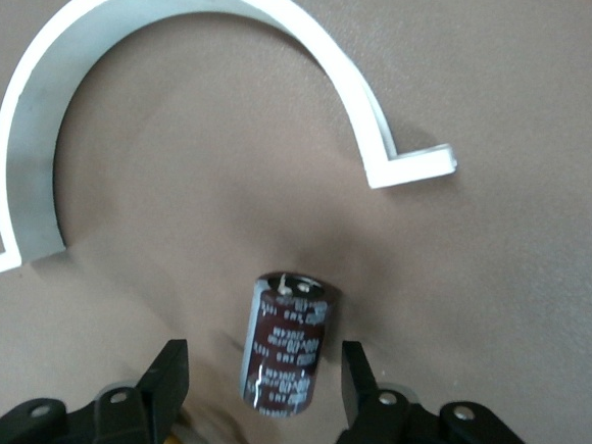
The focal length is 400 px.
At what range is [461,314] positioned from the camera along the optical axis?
149mm

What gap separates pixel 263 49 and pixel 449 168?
3.19 inches

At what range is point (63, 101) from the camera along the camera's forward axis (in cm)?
16.8

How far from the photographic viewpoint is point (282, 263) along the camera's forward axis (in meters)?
0.16

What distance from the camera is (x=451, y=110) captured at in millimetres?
137

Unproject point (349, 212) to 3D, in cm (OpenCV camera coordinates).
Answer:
(2.0, -0.4, 15.2)

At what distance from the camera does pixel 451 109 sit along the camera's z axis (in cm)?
13.7

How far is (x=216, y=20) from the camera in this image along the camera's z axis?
15.1 cm

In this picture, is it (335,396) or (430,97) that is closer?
(430,97)

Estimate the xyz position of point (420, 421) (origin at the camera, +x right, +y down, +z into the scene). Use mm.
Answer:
(35, 56, 111)

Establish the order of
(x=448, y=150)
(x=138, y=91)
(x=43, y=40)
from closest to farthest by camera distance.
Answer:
(x=448, y=150) < (x=43, y=40) < (x=138, y=91)

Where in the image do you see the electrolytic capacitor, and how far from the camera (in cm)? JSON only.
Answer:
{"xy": [287, 343], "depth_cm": 13.6}

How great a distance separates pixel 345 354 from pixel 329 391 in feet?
0.10

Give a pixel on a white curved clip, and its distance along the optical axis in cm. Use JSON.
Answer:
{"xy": [38, 137], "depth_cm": 16.5}

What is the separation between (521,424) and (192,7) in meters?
0.20

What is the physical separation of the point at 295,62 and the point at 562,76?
89mm

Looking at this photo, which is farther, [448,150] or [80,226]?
[80,226]

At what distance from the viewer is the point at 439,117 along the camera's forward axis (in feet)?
0.45

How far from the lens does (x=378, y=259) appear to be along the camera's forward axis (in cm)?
15.2
